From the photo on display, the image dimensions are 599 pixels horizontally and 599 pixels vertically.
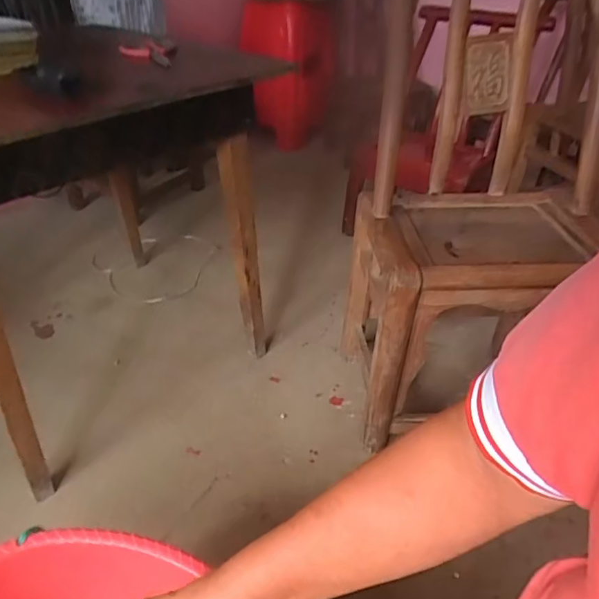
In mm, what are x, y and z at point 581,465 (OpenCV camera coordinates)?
(141, 84, 264)

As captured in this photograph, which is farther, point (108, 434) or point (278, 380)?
point (278, 380)

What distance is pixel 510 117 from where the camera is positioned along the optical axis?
109.0 centimetres

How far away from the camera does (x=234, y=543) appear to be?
3.096ft

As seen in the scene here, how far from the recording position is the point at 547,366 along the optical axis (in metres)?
0.279

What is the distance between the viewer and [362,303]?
3.876ft

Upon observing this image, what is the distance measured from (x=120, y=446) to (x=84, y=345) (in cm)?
36.6

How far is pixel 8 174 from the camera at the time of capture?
0.676 metres

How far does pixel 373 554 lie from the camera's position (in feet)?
1.155

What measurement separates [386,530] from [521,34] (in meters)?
1.087

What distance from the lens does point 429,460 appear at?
35.9 centimetres

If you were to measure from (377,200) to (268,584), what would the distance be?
2.715 ft

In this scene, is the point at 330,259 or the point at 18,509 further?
the point at 330,259

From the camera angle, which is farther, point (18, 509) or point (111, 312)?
point (111, 312)

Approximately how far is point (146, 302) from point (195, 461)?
1.896 feet

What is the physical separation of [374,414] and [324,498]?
644 millimetres

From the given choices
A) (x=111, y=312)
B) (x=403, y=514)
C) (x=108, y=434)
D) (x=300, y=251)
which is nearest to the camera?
(x=403, y=514)

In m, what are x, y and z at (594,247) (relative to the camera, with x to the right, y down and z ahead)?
(0.505, -0.086, 0.934)

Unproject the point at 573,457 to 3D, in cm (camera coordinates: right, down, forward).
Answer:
(13.9, 8.1, 26.5)

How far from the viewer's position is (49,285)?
1506mm

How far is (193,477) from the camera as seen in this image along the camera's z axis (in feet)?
3.226

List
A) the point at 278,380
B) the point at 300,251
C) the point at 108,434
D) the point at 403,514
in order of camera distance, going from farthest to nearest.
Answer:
the point at 300,251 > the point at 278,380 > the point at 108,434 > the point at 403,514

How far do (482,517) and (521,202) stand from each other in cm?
88.5
